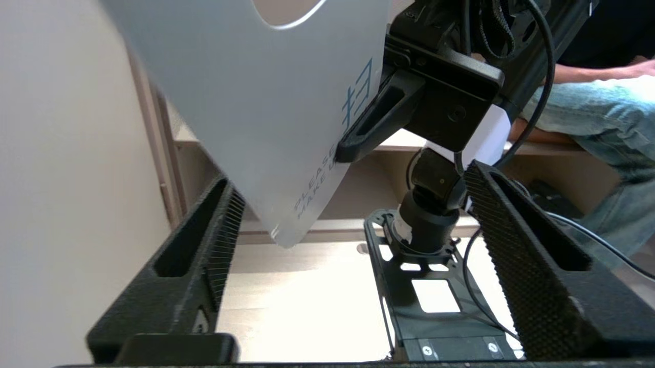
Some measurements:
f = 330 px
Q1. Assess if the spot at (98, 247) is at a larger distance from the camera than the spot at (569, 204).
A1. no

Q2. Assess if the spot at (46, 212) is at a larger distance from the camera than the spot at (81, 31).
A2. no

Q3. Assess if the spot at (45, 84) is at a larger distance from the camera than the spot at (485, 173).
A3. yes

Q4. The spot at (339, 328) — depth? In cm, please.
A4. 102.3

